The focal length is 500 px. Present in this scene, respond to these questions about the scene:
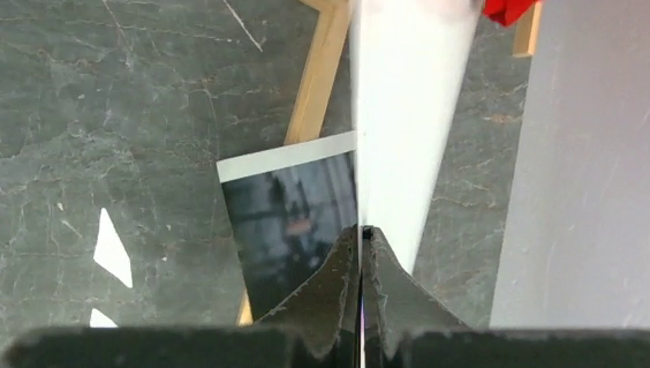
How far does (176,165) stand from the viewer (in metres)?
0.385

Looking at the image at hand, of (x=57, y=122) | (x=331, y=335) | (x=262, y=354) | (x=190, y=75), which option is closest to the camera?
(x=262, y=354)

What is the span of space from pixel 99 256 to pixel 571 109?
528 millimetres

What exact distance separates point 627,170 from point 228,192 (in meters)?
0.422

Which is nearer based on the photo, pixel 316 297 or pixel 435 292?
pixel 316 297

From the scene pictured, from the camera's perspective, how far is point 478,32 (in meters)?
0.539

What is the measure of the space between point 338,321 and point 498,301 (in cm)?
61.2

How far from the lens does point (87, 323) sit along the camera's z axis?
363mm

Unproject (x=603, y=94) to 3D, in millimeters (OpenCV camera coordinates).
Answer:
(324, -105, 551)

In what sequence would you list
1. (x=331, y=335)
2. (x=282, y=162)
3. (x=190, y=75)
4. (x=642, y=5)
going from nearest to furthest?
(x=331, y=335) → (x=190, y=75) → (x=282, y=162) → (x=642, y=5)

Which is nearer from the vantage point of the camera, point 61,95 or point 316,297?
point 316,297

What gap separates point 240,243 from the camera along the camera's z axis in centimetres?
41.2

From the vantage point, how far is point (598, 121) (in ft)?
1.810

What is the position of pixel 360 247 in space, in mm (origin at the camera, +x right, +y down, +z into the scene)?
(9, 16, 123)

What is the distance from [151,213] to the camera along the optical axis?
0.379m

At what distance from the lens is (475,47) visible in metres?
0.538

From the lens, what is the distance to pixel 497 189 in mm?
577

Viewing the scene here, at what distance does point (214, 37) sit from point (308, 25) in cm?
8.4

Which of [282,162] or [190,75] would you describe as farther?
[282,162]

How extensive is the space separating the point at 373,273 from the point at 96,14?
0.325 meters

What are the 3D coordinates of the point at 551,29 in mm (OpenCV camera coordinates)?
(294, -200, 620)

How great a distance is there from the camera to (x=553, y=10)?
62.0 cm
